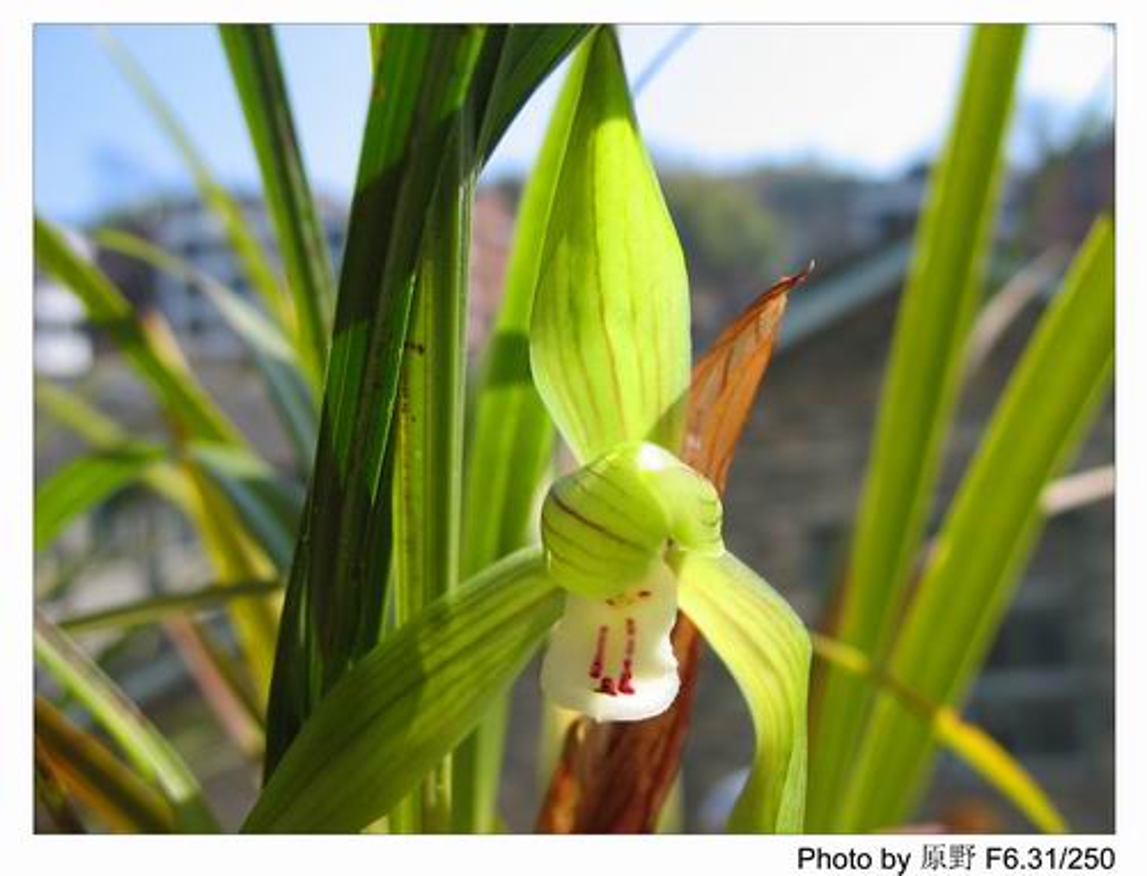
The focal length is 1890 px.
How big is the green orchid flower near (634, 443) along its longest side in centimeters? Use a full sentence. Measured along its longest side, the green orchid flower near (634, 443) is about 6.0 centimeters.
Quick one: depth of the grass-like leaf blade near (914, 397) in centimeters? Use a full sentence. The grass-like leaf blade near (914, 397) has a depth from the camera of 18.8 centimeters.
